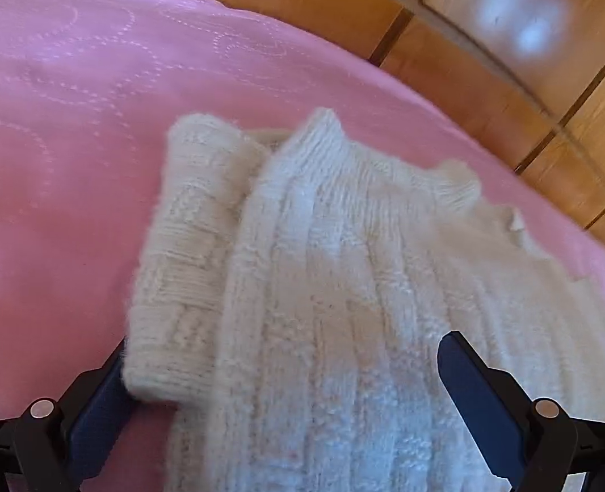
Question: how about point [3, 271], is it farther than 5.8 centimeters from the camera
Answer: Yes

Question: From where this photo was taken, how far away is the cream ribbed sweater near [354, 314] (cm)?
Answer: 11.9 centimeters

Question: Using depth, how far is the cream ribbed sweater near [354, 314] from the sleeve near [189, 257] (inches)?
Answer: 2.3 inches

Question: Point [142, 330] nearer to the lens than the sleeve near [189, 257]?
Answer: Yes

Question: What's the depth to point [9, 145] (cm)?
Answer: 12.2 centimeters

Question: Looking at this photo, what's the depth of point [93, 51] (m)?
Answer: 0.200 meters

